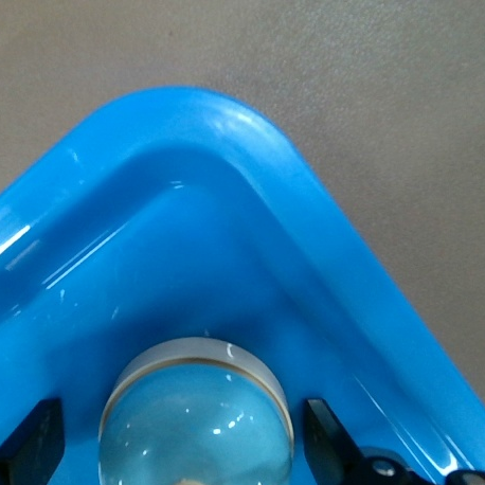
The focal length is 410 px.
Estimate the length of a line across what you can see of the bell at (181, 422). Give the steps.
True span: about 5.9 cm
Edges: (101, 422), (291, 422)
Span in pixels = 291 - 101 = 190 px
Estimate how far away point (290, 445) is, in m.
0.12
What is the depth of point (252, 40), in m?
0.12
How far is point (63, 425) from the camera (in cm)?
14.7
